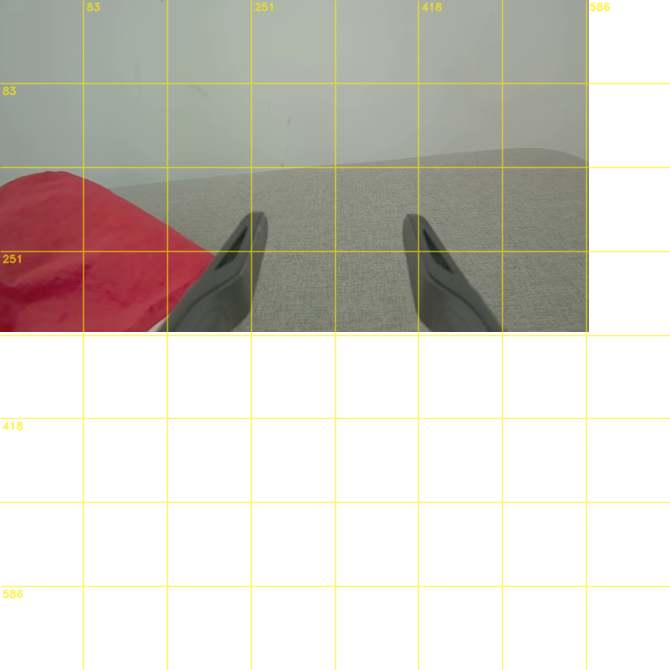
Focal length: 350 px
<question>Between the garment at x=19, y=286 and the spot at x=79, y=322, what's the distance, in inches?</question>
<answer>Around 1.9 in.</answer>
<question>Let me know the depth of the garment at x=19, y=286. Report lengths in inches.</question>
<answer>Depth: 8.7 in.</answer>
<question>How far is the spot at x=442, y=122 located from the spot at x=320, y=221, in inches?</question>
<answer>Approximately 18.2 in.</answer>
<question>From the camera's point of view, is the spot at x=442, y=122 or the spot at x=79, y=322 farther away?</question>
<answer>The spot at x=442, y=122 lies farther out.</answer>
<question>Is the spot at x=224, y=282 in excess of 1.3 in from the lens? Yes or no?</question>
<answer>yes</answer>
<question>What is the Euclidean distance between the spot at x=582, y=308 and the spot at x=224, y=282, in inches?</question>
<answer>Around 9.3 in.</answer>
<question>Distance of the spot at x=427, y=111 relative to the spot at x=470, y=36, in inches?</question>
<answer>approx 6.0 in</answer>
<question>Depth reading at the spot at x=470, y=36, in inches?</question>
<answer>That's 23.1 in.</answer>
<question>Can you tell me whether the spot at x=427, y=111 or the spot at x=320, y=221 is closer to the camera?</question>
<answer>Going with the spot at x=320, y=221.</answer>
